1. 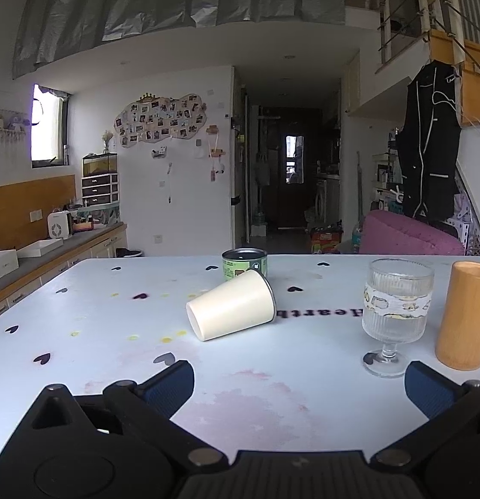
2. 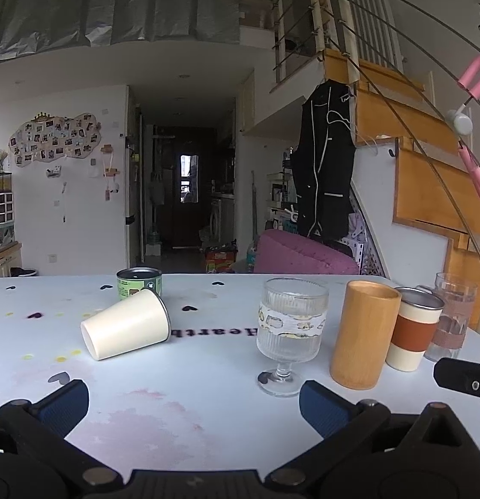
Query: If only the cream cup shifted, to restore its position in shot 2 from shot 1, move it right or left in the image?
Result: left
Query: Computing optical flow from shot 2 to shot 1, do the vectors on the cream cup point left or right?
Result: right
